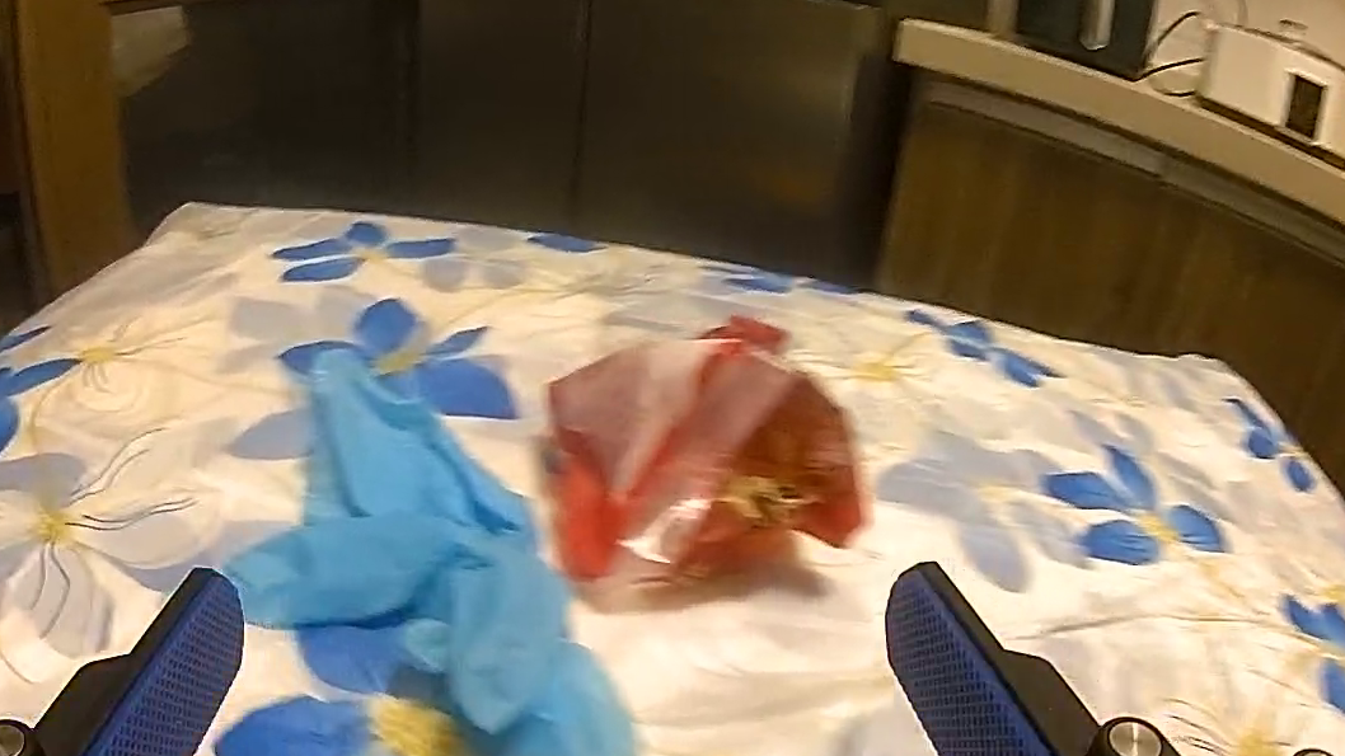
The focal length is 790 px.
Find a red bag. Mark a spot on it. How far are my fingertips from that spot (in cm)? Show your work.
Where the fingertips would meet: at (560, 568), depth ~ 13.1 cm
Red bag: at (692, 458), depth ~ 21.5 cm
Forward = object depth - fingertip depth = 21.5 - 13.1 = 8.4 cm
Right of the fingertips ~ 3.6 cm
Down from the fingertips ~ -0.9 cm
Total distance = sqrt(forward**2 + right**2 + down**2) = sqrt(8.4**2 + 3.6**2 + (-0.9)**2) = 9.2 cm
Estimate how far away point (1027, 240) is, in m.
0.791
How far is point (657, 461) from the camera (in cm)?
21.6
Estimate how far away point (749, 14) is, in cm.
78.8
